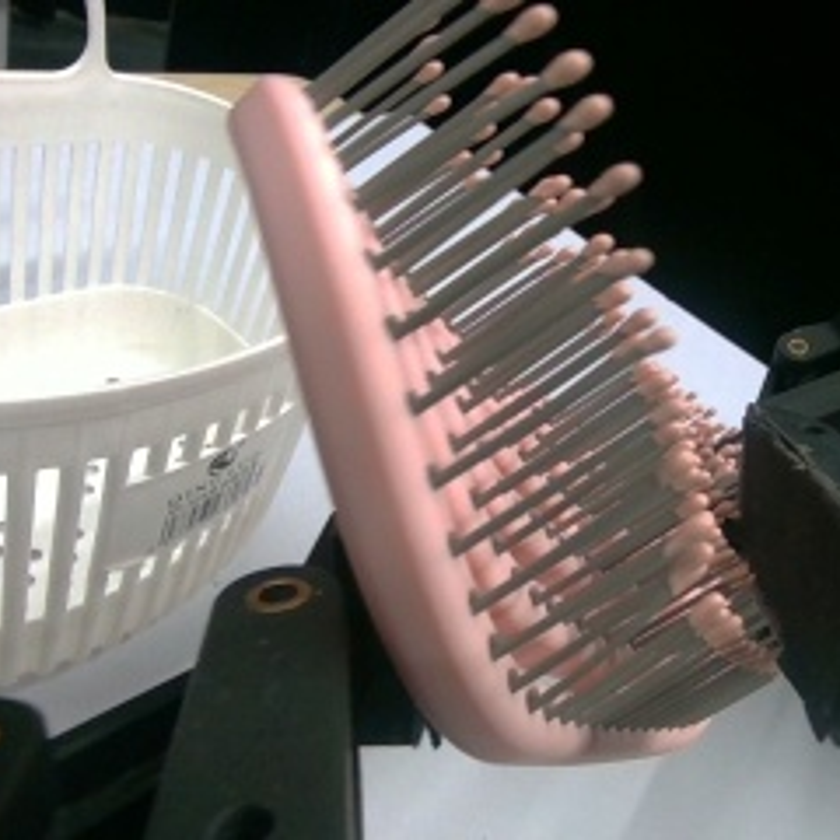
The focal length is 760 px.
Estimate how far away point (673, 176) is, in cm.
125.2
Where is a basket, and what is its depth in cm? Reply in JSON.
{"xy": [47, 418], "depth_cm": 12.5}
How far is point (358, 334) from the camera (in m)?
0.063
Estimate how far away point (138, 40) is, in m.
2.044
